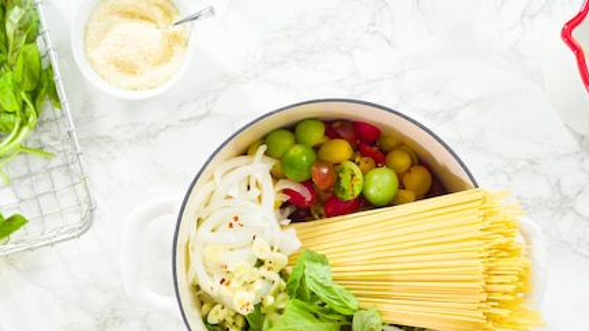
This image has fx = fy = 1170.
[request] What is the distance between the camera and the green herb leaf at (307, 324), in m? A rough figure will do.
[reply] 0.91 metres, roughly.
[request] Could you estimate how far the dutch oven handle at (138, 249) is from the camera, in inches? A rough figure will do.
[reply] About 36 inches.
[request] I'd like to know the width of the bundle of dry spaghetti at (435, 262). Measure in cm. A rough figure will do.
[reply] I'd put it at 11 centimetres.
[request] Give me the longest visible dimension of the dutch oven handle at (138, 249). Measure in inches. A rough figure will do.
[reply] Roughly 3 inches.
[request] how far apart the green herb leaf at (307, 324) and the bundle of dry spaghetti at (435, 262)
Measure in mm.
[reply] That's roughly 115 millimetres.
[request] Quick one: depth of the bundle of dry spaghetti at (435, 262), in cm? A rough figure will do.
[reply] 94 centimetres.
